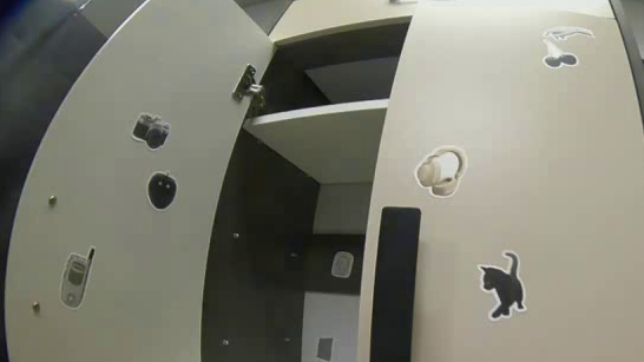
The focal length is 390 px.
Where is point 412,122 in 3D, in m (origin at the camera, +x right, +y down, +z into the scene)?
(0.083, -0.066, 0.357)

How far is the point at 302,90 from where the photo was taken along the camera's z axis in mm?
678

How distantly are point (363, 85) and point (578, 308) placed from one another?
577 millimetres

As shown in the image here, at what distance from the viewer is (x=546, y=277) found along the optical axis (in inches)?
9.31

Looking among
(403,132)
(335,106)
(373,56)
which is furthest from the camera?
(373,56)

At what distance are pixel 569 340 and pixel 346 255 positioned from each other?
51.3 centimetres

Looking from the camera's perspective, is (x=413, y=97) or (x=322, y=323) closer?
(x=413, y=97)

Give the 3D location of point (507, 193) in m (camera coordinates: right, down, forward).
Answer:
(0.151, 0.008, 0.281)

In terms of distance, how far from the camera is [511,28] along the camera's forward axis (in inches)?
14.81

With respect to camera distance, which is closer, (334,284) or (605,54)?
(605,54)

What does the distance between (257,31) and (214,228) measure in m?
0.331

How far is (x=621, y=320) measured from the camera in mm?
194

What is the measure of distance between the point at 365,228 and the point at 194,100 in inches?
16.55

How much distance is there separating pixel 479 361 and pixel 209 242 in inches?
14.73

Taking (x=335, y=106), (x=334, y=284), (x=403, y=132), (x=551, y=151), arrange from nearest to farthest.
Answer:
(x=551, y=151), (x=403, y=132), (x=335, y=106), (x=334, y=284)

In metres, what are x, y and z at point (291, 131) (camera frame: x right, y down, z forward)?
(-0.049, -0.084, 0.565)

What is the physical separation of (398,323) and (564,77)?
31.2 cm

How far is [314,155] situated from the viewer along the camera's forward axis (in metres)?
0.646

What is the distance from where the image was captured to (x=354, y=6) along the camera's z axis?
547 millimetres

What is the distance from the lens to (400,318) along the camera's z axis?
0.756 ft

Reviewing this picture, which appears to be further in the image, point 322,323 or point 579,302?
point 322,323

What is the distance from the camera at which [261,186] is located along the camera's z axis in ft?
1.996

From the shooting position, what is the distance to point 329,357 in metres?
0.632
